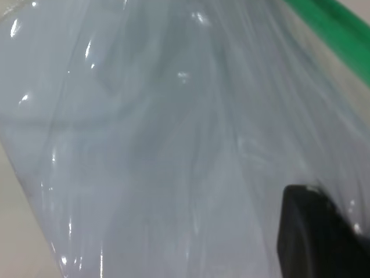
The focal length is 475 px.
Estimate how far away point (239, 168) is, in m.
0.258
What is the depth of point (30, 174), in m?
0.299
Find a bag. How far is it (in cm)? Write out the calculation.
Location: (149, 122)
Edges: (21, 185), (308, 50)
Size in pixels = √((308 − 21)² + (185 − 50)²) = 317 px
Real size ≈ 19.0 cm
Depth = focal length × real size ÷ size in pixels = 475 × 19.0 ÷ 317 = 28.5 cm
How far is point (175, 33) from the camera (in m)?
0.296
